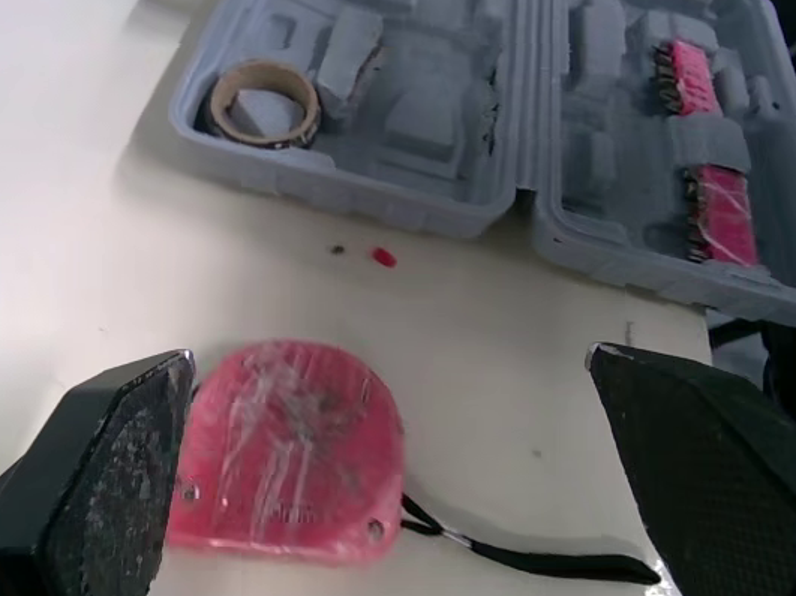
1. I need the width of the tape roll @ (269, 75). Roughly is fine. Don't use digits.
four centimetres
